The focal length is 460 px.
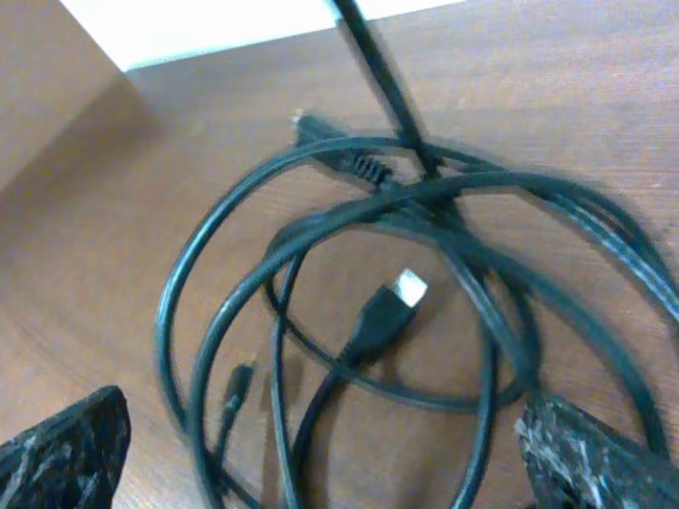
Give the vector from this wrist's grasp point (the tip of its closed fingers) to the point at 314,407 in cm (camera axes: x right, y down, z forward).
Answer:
(-0.9, 3.7, 11.8)

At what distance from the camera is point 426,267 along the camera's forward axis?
0.780 ft

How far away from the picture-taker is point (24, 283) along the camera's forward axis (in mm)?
434

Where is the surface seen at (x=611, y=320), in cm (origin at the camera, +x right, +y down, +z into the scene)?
(10.7, 2.6, 18.3)

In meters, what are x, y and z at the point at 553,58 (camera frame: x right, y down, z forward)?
(0.137, -0.126, 0.297)

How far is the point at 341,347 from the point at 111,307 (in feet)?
0.680

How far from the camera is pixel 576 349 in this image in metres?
0.182

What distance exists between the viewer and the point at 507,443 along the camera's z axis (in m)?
0.172

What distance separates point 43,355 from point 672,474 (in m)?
0.392

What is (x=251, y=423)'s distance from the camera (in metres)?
0.225

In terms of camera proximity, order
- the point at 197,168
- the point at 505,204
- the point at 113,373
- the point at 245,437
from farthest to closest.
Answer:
the point at 197,168, the point at 113,373, the point at 505,204, the point at 245,437

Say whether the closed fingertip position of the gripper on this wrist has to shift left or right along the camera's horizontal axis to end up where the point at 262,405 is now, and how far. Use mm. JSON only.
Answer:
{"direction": "left", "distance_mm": 36}

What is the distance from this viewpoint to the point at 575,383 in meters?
0.175

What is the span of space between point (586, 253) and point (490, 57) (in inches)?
7.35

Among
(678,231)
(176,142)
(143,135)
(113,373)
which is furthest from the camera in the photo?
(143,135)

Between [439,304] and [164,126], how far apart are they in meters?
0.430

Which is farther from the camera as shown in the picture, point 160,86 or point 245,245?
point 160,86

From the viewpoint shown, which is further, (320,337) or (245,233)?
(245,233)

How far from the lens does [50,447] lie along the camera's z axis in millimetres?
69

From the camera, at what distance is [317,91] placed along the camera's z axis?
1.352 ft

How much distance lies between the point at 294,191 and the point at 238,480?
7.61 inches

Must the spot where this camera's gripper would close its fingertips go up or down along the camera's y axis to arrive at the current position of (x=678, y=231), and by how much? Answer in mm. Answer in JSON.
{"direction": "up", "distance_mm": 44}

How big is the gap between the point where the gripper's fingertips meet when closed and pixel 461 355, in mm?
120

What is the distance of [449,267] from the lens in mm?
231

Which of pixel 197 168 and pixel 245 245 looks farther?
pixel 197 168

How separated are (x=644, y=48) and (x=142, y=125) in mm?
517

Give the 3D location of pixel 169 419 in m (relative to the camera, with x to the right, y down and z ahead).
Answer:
(-0.094, 0.091, 0.249)
